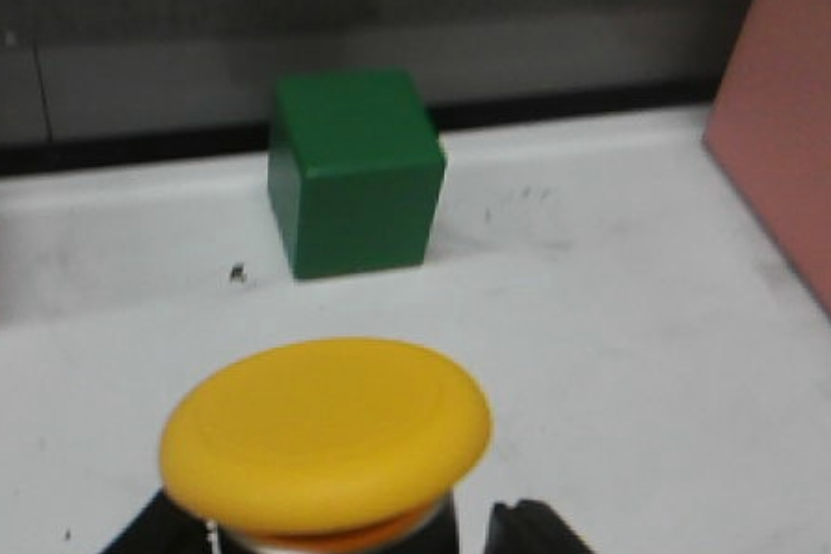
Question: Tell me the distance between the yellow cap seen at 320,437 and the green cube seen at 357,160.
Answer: Roughly 20.1 cm.

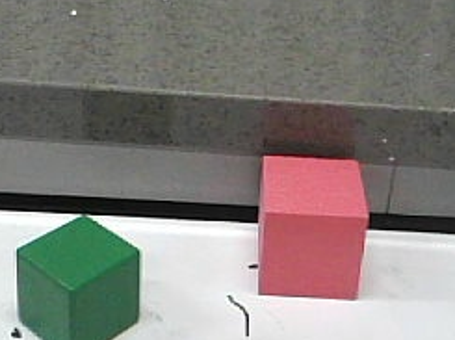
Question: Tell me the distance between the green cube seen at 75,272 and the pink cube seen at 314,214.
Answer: Roughly 13.5 cm.

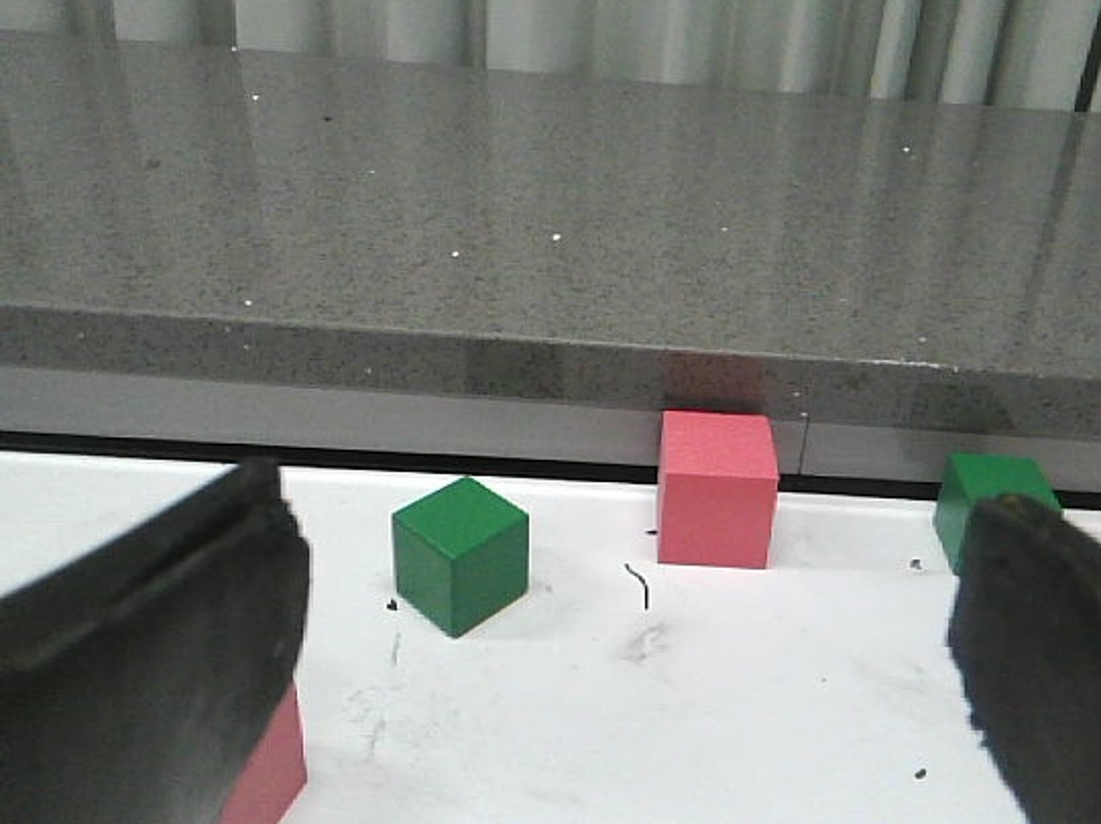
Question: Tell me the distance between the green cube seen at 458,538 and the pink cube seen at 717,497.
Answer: Roughly 13.3 cm.

